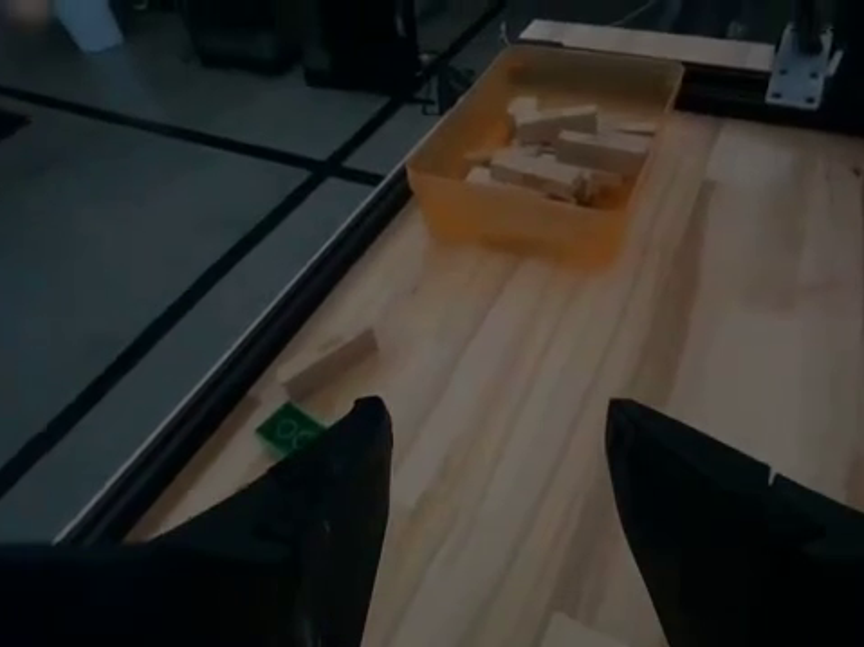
the green brick located at column 289, row 431 relative offset (hand frame): Left by 11.7 cm, down by 13.4 cm, forward by 23.2 cm.
depth to the tan block located at column 316, row 366: 40.9 cm.
the orange tray located at column 500, row 217 camera range: 47.5 cm.
fingertip-to-tan block located at column 316, row 366 lateral offset: Left by 10.8 cm.
